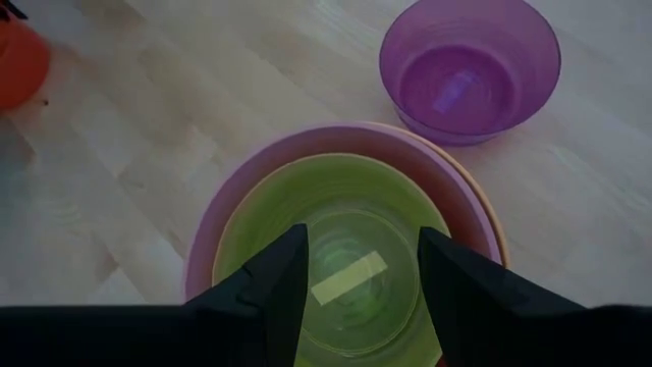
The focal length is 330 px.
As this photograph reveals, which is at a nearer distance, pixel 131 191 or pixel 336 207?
pixel 336 207

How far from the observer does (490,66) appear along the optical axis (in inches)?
10.65

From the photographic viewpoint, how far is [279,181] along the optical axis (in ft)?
0.602

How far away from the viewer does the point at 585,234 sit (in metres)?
0.227

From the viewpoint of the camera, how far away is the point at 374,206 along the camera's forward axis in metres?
0.181

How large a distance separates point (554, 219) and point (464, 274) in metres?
0.209

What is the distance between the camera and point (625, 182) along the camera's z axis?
0.232m

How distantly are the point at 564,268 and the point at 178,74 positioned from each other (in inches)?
14.35

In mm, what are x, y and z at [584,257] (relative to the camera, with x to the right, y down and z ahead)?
(175, 49, 224)

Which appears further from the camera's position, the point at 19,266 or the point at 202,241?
the point at 19,266

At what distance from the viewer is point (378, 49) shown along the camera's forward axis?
295 millimetres

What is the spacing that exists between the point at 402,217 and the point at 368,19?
0.215m

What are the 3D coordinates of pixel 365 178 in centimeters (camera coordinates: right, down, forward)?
(2.0, -0.3, 17.5)

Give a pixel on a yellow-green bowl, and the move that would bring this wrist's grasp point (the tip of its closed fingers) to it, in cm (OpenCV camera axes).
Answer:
(336, 245), offset (-0.5, 1.6, 8.0)

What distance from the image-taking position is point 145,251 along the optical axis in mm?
278

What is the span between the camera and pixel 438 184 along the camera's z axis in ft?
0.524

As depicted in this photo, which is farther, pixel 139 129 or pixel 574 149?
pixel 139 129

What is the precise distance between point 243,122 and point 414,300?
0.208 meters
